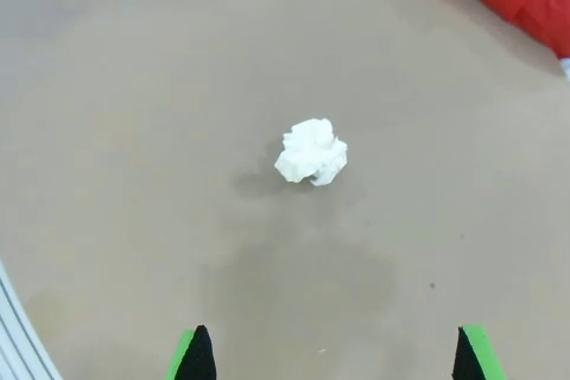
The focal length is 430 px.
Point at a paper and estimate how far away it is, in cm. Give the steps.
Pixel: (312, 153)
Edges: (291, 131), (333, 179)
Span in pixels = sqrt((333 - 291)**2 + (179 - 131)**2) = 64 px
Physical span ~ 5.1 cm
Depth = focal length * physical span / span in pixels = 430 * 5.1 / 64 = 34.3 cm
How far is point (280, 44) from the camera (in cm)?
36.5
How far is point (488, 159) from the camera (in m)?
0.390
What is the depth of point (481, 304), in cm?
38.5
